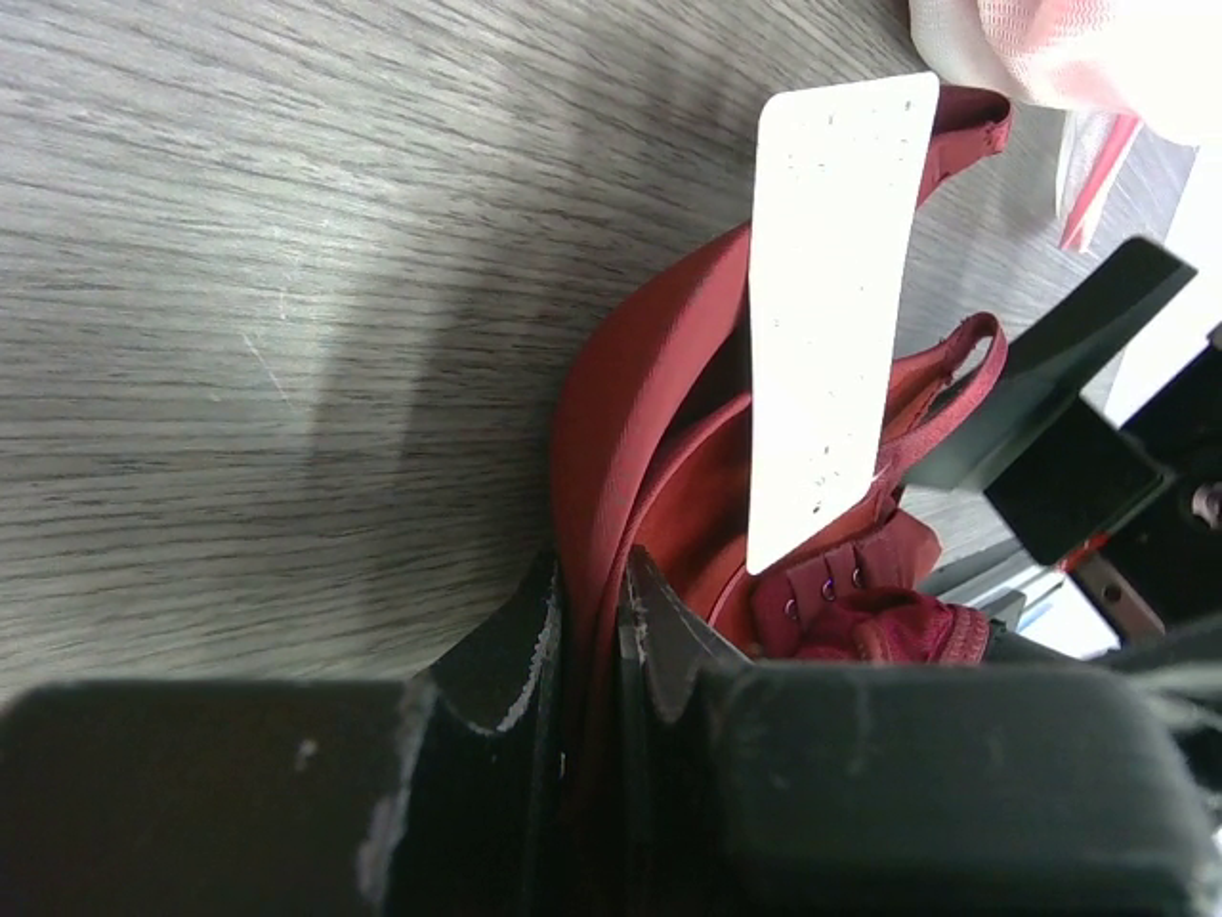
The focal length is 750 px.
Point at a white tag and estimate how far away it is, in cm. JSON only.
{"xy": [842, 148], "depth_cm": 11.7}
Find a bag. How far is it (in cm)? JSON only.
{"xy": [652, 430], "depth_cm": 11.1}
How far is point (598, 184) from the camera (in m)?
0.14
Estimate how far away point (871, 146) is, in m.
0.12
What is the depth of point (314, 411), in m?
0.12
